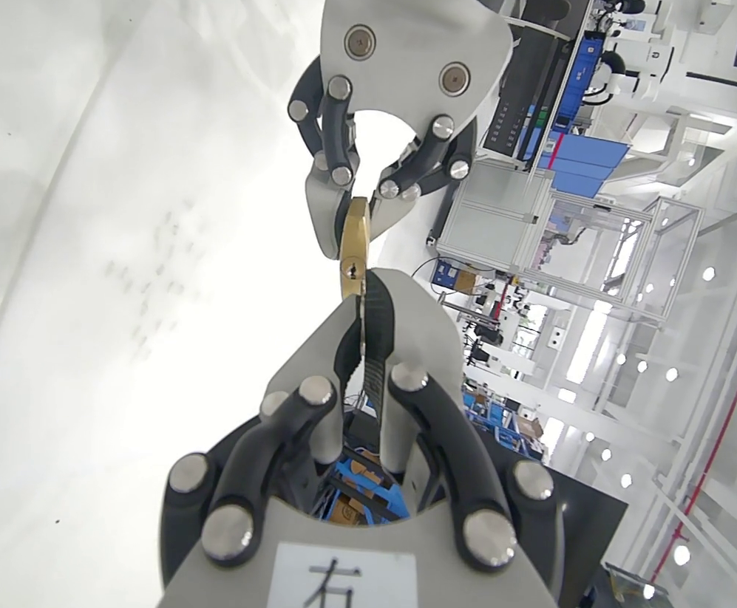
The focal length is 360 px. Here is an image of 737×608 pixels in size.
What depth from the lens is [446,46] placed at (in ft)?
0.418

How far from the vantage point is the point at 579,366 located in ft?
18.468

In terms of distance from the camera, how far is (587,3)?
9.835 feet

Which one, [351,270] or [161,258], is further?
[161,258]

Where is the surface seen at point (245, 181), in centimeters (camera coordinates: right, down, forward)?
(-9.9, -9.9, 27.4)

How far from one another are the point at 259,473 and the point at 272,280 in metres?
0.297

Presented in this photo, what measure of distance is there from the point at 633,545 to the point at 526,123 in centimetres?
507.5

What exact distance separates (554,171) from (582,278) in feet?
3.913

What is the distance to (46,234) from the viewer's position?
0.555ft

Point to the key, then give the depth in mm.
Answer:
[364, 317], 117 mm

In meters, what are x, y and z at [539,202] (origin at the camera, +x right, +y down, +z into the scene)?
(1.570, -0.936, 3.319)

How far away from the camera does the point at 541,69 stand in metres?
2.950

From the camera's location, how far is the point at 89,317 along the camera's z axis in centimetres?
20.5

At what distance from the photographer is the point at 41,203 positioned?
0.532 ft

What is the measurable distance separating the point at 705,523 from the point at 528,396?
2.300 metres

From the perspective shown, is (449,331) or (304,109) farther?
(304,109)

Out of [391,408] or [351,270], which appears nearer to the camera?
[391,408]

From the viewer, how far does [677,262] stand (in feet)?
11.024
